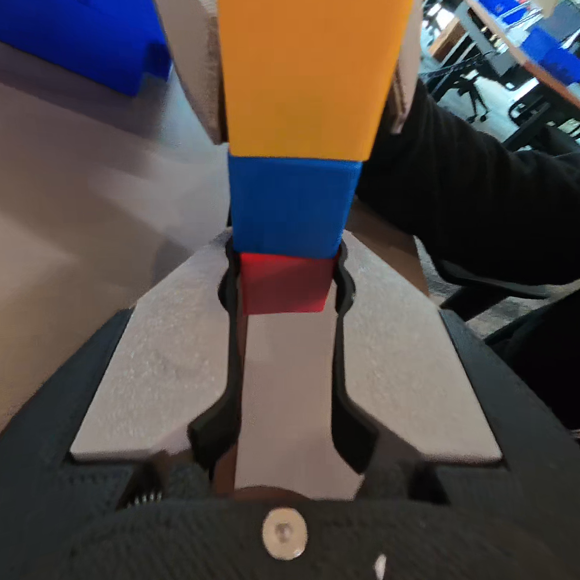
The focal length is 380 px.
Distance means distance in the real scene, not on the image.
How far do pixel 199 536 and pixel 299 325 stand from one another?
18.7 cm

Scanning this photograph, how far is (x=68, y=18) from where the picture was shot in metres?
0.228

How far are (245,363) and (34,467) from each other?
146 millimetres

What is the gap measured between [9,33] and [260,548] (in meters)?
0.325

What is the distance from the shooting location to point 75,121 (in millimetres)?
237

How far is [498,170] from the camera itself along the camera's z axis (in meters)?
0.339

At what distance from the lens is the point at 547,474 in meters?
0.062

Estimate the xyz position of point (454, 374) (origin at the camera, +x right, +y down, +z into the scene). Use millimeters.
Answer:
(33, 17, 78)

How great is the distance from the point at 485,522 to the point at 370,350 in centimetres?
3.5

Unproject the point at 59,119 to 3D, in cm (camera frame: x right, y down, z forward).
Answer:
(-14.3, -10.6, 23.2)

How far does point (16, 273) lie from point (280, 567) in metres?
0.182

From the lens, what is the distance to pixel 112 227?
21.1 centimetres

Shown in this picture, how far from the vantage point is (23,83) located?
234mm

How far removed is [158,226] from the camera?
22.6 cm

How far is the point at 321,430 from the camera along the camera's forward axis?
208mm

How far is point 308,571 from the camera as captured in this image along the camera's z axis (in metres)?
0.049

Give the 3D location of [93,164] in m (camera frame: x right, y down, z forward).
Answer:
(-0.119, -0.076, 0.227)

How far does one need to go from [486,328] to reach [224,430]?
1.858 metres
